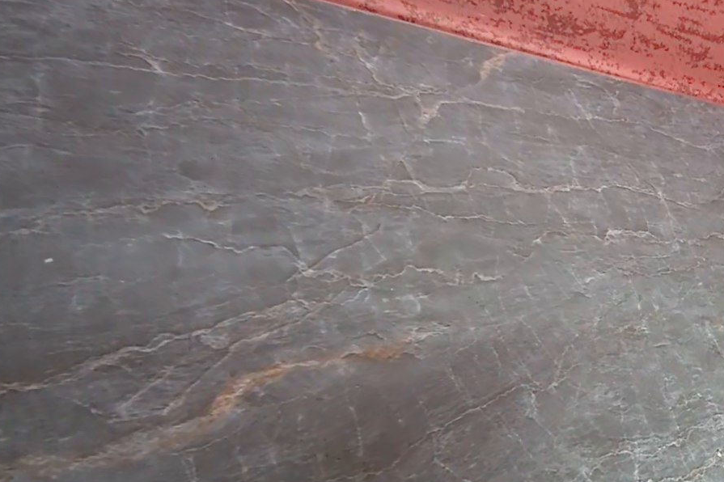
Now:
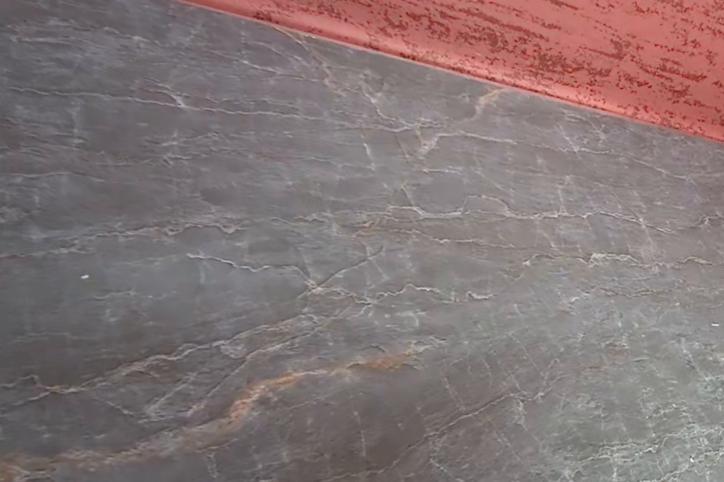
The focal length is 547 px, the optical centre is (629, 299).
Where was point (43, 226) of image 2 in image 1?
[1, 204]
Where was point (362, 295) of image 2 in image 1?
[358, 278]
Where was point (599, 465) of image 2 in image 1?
[619, 462]
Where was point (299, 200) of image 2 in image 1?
[288, 173]
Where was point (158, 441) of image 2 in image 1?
[130, 444]
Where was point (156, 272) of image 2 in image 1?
[129, 255]
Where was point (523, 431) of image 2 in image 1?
[536, 425]
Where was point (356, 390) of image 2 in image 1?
[351, 382]
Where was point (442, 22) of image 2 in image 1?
out of view
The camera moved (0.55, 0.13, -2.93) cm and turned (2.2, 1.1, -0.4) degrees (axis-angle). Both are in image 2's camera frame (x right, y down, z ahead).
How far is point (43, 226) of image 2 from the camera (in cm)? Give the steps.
Match in image 1: (1, 204)
Lens distortion: small
With the camera's turn undone = (1, 204) rotated by (-2.2, -1.1, 0.4) degrees = (-19, 219)
Shift in x = -19 − 43 = -62 px
Pixels from centre = -19 − 629 = -648 px
Depth = (focal length × move right − pixels from centre × move ahead) / shift = (547 × 0.55 − (-648) × (-2.93)) / (-62) = (300.85 − 1898.64) / (-62) = -1597.79 / (-62) = 25.8 cm
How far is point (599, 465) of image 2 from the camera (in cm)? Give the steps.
Match in image 1: (619, 462)
Lens distortion: small, but non-square pixels can throw off triangulation
Estimated depth ≈ 30.4 cm
